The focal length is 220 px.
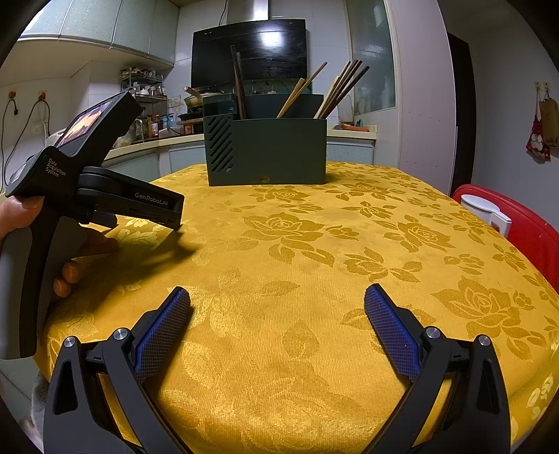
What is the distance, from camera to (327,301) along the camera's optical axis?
118 millimetres

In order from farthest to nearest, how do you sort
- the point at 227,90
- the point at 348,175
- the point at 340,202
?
the point at 227,90 > the point at 348,175 > the point at 340,202

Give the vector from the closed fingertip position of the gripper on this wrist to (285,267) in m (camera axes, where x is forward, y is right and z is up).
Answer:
(0.021, 0.004, 0.010)

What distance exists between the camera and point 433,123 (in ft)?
2.09

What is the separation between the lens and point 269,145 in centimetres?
33.6

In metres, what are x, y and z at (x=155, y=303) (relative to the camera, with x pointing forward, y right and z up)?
(0.113, -0.076, -0.046)

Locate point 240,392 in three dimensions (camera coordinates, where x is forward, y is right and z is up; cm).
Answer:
(6.8, -1.5, -6.6)

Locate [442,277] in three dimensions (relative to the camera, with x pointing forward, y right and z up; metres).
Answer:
(0.125, 0.124, -0.036)

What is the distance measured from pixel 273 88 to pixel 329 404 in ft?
5.57

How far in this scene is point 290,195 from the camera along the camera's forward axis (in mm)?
305

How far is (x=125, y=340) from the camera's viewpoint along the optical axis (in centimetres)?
6.1

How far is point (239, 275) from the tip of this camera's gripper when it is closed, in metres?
0.03

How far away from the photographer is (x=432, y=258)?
14.8 centimetres

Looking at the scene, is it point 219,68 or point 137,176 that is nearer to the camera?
point 137,176

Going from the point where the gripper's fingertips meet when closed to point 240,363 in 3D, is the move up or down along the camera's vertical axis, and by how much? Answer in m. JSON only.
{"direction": "down", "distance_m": 0.023}

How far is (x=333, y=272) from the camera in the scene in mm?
142

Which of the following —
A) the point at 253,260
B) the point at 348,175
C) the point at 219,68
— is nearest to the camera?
the point at 253,260

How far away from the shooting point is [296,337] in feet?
0.31

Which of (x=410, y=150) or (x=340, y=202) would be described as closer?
(x=340, y=202)

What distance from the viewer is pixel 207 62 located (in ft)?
3.79

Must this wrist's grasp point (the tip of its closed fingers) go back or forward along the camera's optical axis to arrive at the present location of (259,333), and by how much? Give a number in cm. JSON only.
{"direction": "back", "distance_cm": 3.1}

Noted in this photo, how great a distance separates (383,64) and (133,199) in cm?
111.3

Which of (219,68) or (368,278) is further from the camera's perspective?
(219,68)

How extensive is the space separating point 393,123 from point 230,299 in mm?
927

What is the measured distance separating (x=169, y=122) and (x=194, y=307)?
1680mm

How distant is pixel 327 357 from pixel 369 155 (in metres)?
1.10

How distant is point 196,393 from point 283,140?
34.4cm
